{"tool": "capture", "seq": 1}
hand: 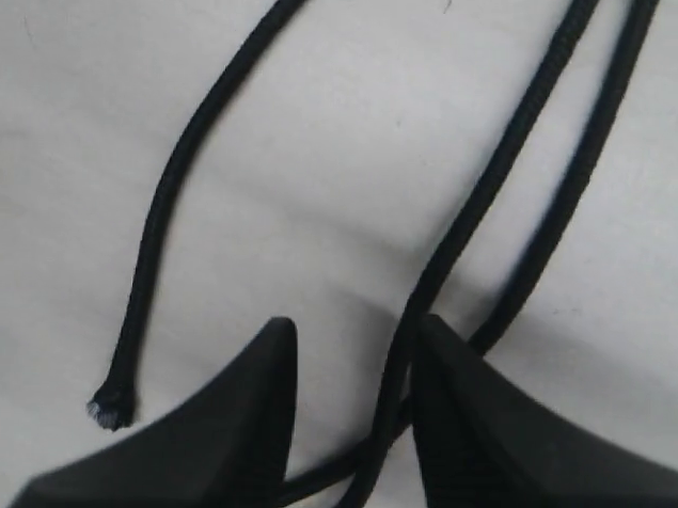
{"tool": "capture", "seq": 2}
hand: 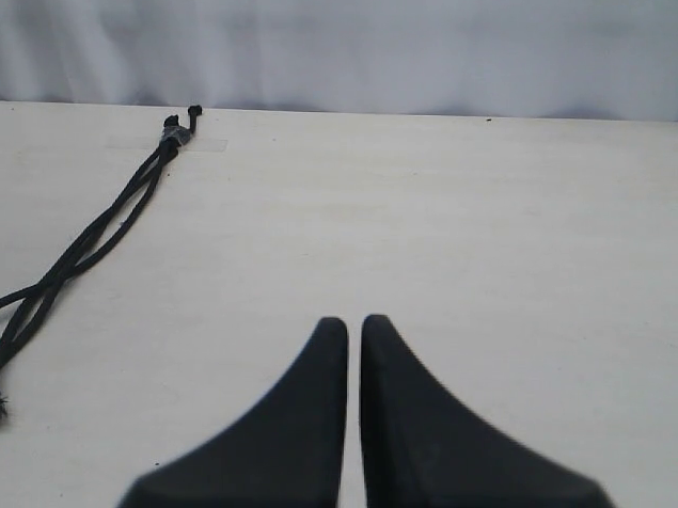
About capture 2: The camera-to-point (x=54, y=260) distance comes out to 433mm.
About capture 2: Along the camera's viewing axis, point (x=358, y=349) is 359mm out.
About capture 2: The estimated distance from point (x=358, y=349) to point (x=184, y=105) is 484mm.
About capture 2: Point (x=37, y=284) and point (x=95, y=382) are 109mm apart.
